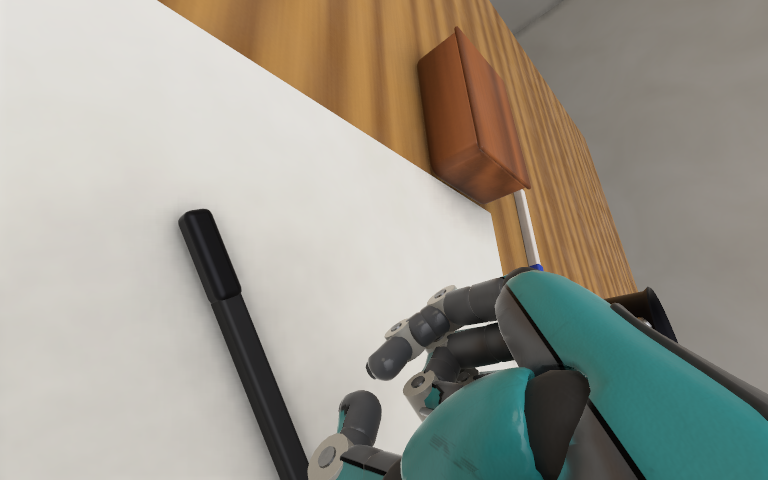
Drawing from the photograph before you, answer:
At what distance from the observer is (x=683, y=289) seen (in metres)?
1.412

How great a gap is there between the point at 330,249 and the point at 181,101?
0.091 meters

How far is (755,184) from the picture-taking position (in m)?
1.347

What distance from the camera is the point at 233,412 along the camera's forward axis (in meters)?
0.129

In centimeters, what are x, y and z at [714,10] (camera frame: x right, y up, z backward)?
(140.4, 97.5, -157.3)

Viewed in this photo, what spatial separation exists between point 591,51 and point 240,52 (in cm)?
223.5

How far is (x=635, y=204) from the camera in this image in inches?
62.75

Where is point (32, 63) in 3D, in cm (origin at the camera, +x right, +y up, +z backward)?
(-11.2, 5.6, -11.7)

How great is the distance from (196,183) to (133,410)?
81 millimetres

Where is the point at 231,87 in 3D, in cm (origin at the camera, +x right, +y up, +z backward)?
(-7.2, 7.2, -17.4)

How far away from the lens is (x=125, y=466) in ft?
0.339

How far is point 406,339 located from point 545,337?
5.2 cm

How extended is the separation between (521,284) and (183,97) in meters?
0.151

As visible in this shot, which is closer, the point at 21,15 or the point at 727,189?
the point at 21,15

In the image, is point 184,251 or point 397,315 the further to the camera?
point 397,315

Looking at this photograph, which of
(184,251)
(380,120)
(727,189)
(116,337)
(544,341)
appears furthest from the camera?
(727,189)

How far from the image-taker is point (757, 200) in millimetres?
1333

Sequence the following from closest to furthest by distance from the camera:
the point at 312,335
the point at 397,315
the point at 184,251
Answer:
the point at 184,251 < the point at 312,335 < the point at 397,315

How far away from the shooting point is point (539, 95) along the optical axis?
0.784 metres

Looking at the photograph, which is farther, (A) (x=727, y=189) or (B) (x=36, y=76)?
(A) (x=727, y=189)

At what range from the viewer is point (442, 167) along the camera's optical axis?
29.6cm

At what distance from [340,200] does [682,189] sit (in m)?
1.788

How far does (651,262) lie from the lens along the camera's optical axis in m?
1.503
